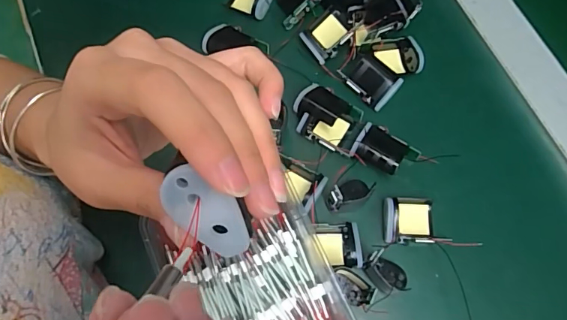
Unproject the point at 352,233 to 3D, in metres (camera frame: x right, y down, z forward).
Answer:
(0.055, 0.058, 0.347)

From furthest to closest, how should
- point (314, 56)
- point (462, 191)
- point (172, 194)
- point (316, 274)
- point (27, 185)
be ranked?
point (314, 56), point (462, 191), point (316, 274), point (27, 185), point (172, 194)

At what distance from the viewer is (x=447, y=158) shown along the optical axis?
0.372 meters

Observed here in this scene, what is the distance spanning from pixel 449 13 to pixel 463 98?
0.298 feet

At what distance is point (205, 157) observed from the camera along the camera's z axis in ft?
0.412

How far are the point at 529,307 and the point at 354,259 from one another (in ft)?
0.466

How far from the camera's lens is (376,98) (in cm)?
38.5

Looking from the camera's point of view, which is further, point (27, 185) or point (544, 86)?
point (544, 86)

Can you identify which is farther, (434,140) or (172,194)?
(434,140)

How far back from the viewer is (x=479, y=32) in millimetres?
419

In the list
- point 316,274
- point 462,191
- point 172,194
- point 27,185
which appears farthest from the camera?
point 462,191

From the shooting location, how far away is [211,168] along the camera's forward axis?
0.126 metres

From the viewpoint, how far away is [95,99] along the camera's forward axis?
146 mm

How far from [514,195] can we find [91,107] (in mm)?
338

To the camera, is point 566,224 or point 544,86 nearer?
point 566,224

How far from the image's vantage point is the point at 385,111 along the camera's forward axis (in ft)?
1.284

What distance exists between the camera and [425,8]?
42.4cm

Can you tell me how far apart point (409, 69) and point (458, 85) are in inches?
1.84

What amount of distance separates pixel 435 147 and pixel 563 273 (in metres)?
0.138

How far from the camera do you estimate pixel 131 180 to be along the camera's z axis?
16.3 cm

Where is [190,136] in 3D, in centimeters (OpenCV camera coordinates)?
(-2.7, -0.7, 12.6)

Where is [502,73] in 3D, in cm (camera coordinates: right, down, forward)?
(20.1, -8.0, 40.2)
